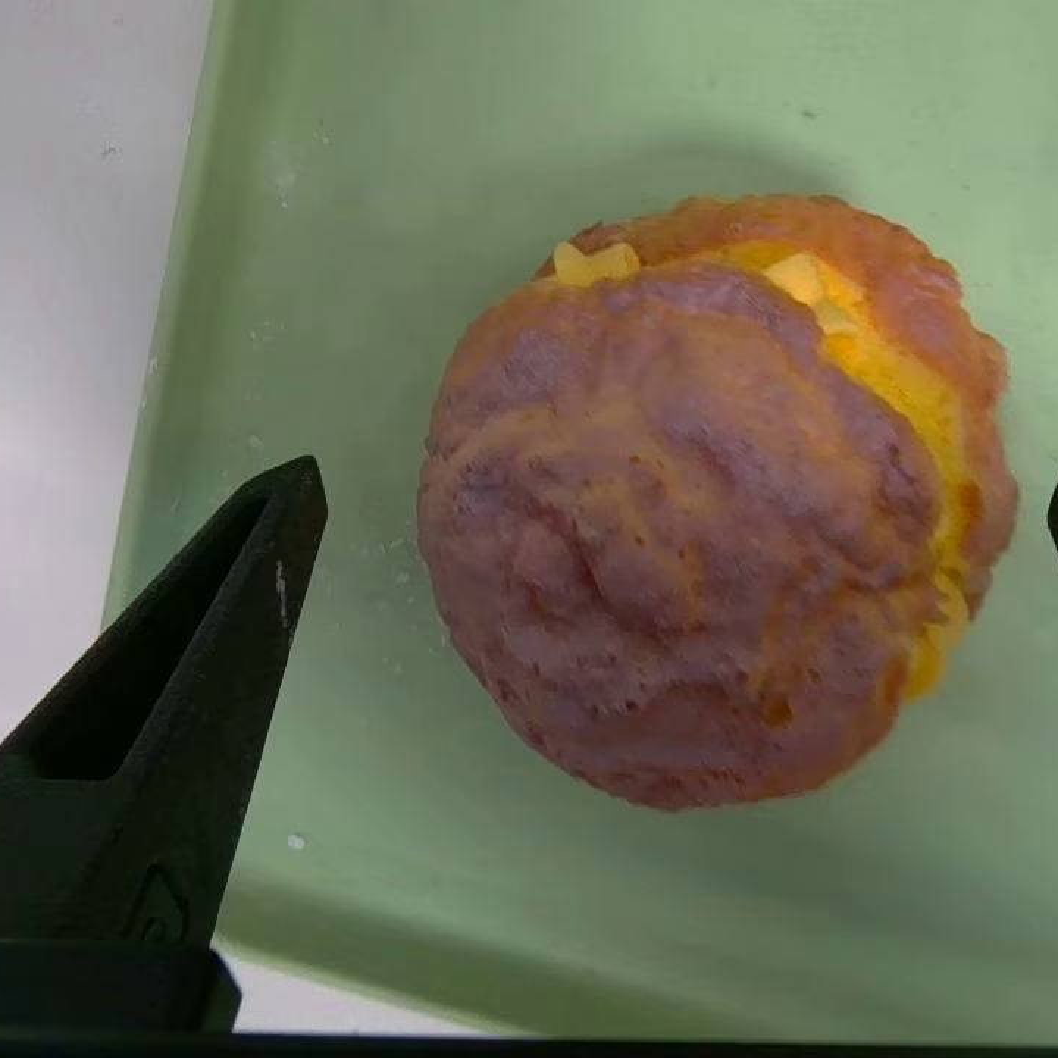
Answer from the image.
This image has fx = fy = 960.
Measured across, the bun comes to 3 in.
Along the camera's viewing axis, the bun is 4 in out.
